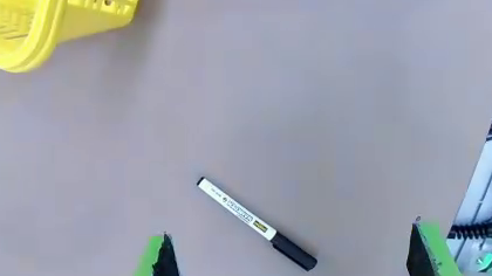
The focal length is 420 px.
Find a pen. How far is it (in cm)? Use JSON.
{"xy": [231, 205], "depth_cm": 38.8}
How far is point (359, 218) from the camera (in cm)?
38.8
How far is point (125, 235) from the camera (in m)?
0.41
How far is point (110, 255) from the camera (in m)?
0.41
